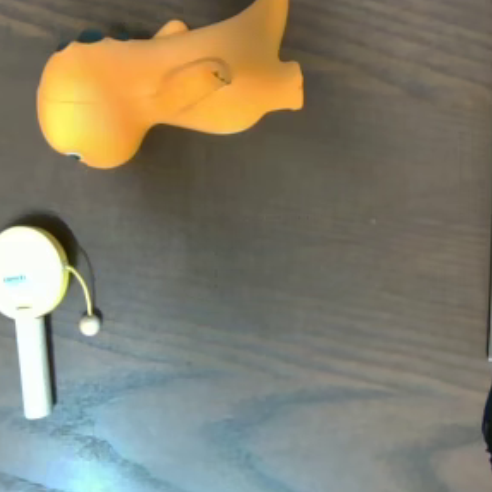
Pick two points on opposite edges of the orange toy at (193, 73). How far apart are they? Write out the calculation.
Real size: about 13.2 cm
Endpoints: (41, 128), (280, 43)
Size in the image = sqrt((280 - 41)^2 + (128 - 43)^2) = 254 px
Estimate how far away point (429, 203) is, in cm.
34.4
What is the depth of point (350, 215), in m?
0.338
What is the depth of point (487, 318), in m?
0.337
